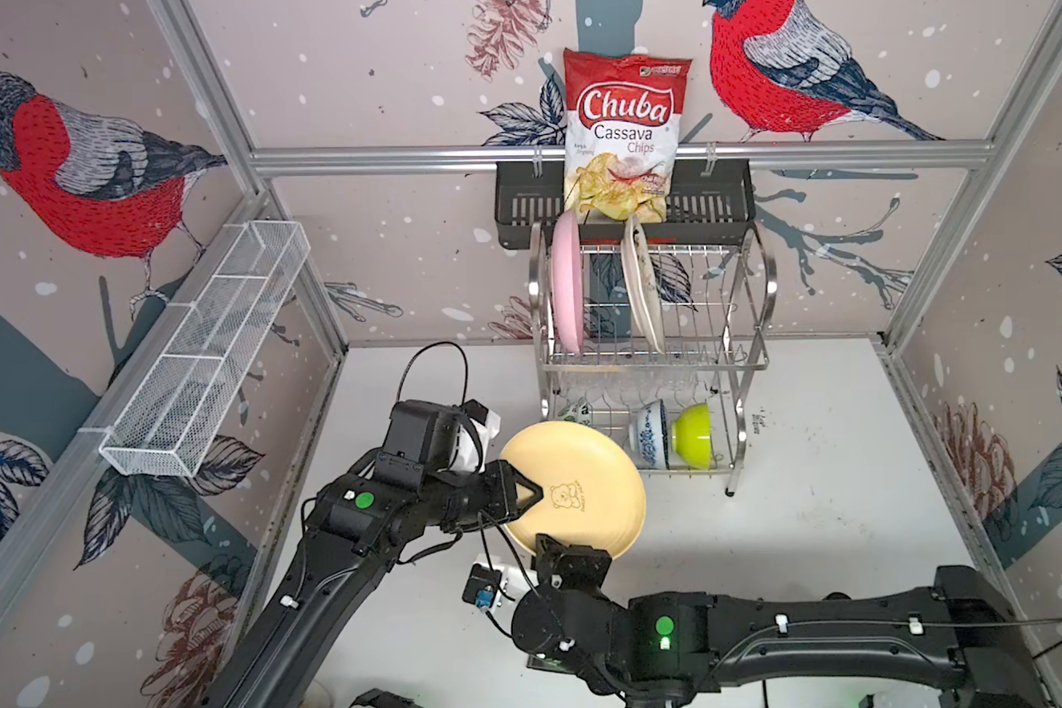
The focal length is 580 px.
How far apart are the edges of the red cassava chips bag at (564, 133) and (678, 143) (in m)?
0.170
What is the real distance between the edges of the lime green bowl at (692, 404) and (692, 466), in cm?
10.2
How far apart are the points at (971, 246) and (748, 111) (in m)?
0.476
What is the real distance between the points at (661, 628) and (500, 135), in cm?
80.0
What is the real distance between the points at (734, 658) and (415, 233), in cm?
91.6
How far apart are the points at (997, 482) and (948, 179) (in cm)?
51.9
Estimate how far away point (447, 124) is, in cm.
93.5
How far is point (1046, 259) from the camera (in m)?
0.849
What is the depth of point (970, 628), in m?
0.471
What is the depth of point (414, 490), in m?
0.552
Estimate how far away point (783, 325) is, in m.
1.260
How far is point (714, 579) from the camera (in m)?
0.917
